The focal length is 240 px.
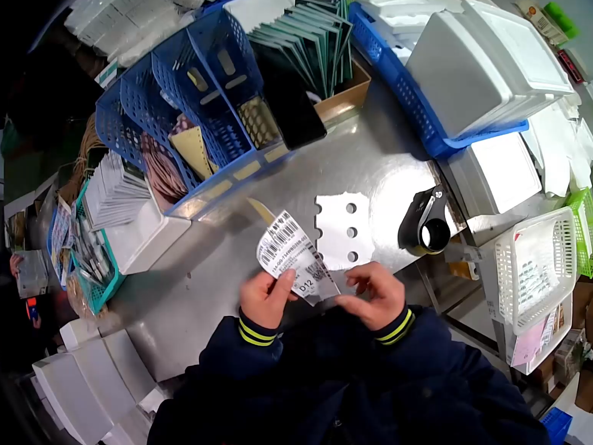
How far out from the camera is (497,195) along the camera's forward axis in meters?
0.382

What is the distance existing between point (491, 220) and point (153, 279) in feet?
3.267

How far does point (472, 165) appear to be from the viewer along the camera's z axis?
0.423m

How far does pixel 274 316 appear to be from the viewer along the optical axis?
0.960 feet

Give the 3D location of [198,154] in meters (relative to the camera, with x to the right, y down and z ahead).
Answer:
(-0.212, -0.145, 0.456)

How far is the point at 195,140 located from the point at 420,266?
109.1 centimetres

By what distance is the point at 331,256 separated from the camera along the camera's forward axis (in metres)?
0.531

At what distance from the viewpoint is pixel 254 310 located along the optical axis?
292 millimetres

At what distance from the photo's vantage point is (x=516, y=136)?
388 millimetres

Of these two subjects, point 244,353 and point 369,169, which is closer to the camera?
point 244,353

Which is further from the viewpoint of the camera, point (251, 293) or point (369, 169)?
point (369, 169)

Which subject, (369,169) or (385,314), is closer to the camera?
(385,314)

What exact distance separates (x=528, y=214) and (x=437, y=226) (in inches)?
16.05

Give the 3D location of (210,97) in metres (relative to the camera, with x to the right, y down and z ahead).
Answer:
(-0.243, -0.335, 0.536)

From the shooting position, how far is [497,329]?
47.9 cm

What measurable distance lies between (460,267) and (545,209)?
26.21 inches

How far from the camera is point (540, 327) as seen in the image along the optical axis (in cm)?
33.9

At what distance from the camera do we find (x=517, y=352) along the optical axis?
0.344 metres

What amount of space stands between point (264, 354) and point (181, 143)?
1.438 feet

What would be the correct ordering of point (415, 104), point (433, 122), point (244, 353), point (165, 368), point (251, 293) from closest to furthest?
point (244, 353) < point (251, 293) < point (433, 122) < point (415, 104) < point (165, 368)

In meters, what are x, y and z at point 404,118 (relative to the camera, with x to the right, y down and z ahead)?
(0.288, -0.298, 0.560)

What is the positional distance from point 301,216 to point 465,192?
1.422 ft

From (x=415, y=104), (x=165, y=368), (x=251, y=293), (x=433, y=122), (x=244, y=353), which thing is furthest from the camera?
(x=165, y=368)
